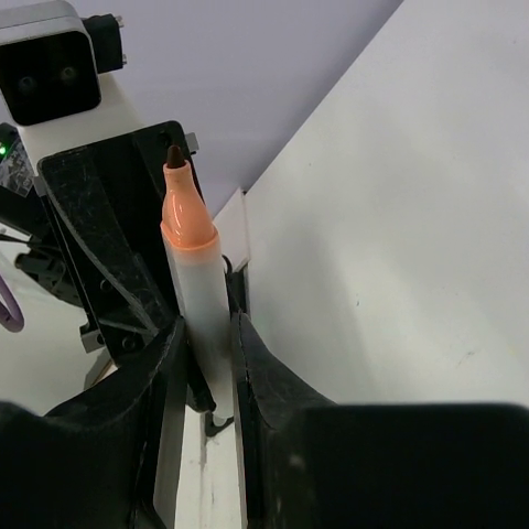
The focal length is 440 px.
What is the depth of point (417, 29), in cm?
45.6
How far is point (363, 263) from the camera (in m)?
0.361
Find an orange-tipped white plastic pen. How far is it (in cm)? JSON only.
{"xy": [191, 236], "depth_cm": 11.9}
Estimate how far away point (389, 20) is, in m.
0.521
